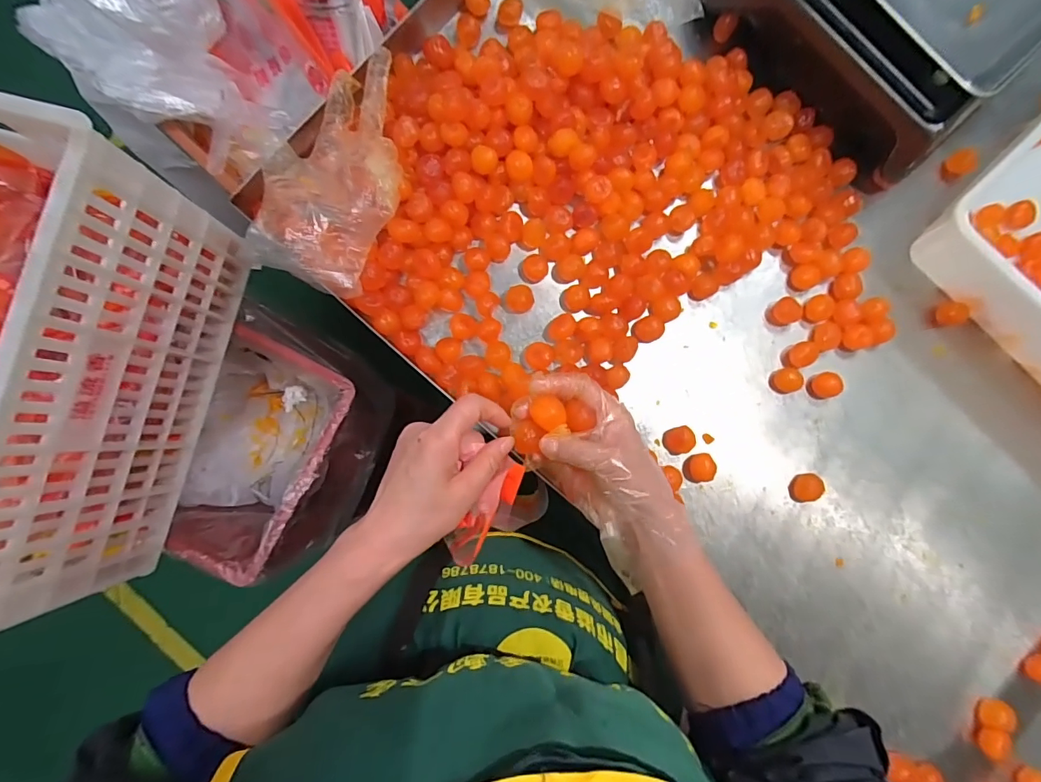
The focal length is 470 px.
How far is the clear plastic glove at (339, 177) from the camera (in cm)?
46.5
